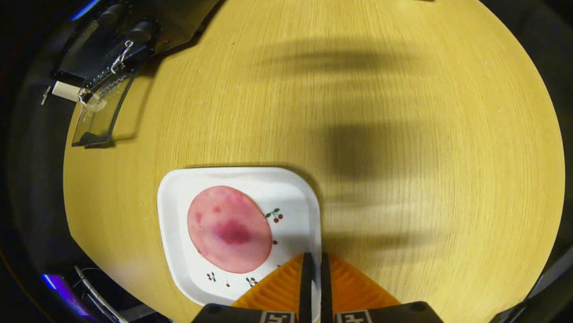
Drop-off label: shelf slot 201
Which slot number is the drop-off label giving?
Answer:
Slot 201
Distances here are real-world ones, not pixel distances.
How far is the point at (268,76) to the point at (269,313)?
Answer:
19.9 cm
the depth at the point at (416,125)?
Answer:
13.1 cm
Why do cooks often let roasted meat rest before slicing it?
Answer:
Resting helps the meat hold on to its juices when it is cut.
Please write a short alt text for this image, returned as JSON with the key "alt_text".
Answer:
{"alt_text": "Overhead view of orange gripper fingers beside a white tray holding a pink oval item on a light wooden surface"}
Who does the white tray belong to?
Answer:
The photo can't tell me that.
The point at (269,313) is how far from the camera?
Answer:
6.4 cm
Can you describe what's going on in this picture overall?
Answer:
A wide, fisheye-like view looks down on a light wood-grain surface with dark surroundings. A white tray with small cherry-like decorations holds a pink oval item with a darker red patch, and orange gripper fingers reach in at the bottom edge. Some dark equipment with a bit of chain sits at the upper left.
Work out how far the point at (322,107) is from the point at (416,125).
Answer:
7.4 cm
